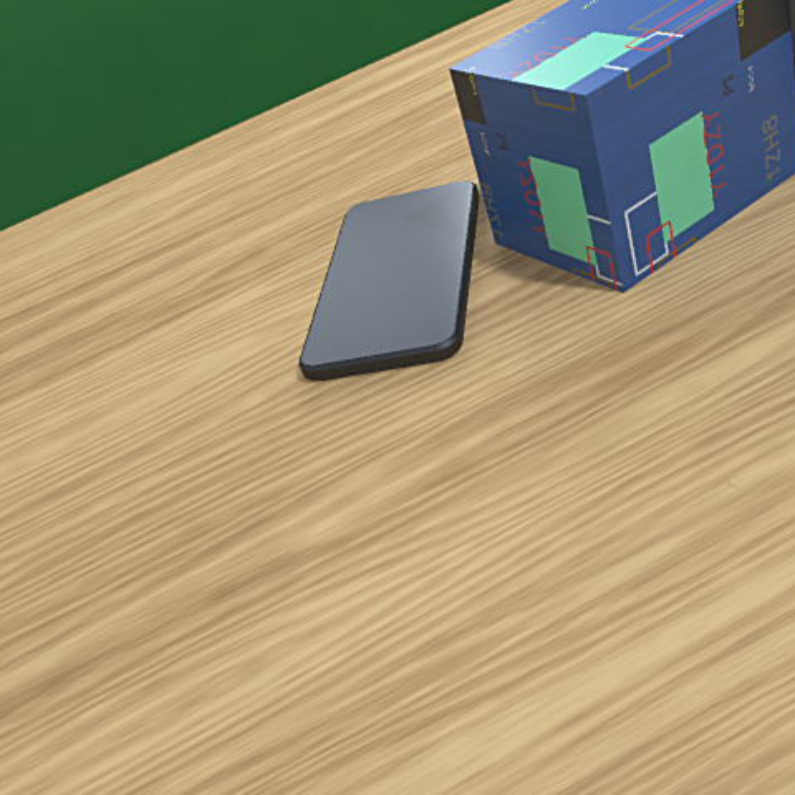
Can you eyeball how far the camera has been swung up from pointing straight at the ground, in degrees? Around 55°.
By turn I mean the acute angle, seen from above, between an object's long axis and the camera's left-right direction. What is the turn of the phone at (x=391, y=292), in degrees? Around 83°.
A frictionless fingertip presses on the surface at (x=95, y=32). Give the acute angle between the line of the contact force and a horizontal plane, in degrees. Around 0°.
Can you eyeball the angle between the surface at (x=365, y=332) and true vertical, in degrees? Around 90°.
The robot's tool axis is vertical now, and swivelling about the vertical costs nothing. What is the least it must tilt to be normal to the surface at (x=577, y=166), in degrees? Around 90°.
